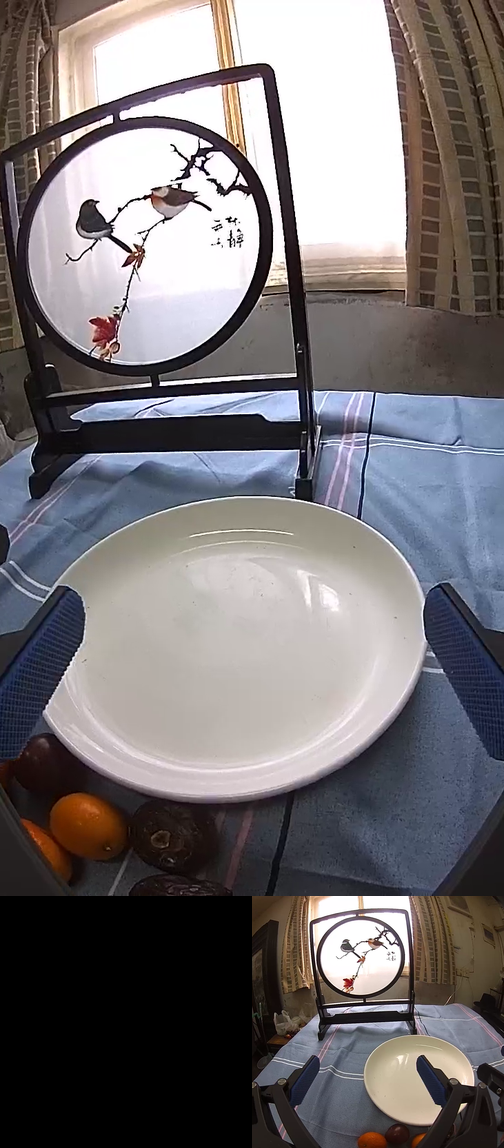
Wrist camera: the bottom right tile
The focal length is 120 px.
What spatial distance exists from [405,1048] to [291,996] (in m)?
1.435

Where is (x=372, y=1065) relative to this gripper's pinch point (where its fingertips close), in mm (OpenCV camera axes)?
(-1, 62, 129)

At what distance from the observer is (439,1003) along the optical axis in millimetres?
1110

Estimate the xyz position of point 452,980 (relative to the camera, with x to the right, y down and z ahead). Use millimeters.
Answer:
(652, -360, 840)

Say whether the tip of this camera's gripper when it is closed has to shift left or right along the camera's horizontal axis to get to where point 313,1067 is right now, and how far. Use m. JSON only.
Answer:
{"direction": "left", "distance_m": 0.045}

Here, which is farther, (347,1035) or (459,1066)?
(347,1035)

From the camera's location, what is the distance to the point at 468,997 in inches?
40.36

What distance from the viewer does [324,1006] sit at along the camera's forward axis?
41.7 centimetres

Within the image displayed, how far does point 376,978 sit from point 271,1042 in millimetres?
1197

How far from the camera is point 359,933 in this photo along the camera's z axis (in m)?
0.314

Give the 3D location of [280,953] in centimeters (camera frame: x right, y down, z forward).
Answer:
(-114.8, -83.4, 88.2)

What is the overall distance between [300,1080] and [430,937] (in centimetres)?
108.9

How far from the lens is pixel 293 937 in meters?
0.710

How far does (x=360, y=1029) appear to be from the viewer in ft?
1.461

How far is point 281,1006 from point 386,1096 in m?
1.566

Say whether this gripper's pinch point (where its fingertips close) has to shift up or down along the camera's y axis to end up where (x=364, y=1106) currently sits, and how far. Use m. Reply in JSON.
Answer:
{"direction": "down", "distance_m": 0.125}

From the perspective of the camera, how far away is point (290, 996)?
114.2 cm

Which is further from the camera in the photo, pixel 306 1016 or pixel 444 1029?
pixel 306 1016

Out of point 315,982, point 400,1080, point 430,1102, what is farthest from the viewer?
point 315,982

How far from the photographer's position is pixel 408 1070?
263mm

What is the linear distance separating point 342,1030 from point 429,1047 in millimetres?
317

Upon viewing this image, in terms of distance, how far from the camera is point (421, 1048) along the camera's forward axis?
32.2 centimetres

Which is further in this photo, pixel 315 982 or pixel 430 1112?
pixel 315 982

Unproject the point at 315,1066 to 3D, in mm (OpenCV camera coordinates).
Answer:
(-57, 41, 93)

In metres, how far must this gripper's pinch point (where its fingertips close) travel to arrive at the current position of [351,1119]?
0.146

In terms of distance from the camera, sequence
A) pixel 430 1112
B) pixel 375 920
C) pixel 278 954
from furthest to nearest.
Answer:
pixel 278 954 → pixel 375 920 → pixel 430 1112

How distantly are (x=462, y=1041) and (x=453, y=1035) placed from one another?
0.051 meters
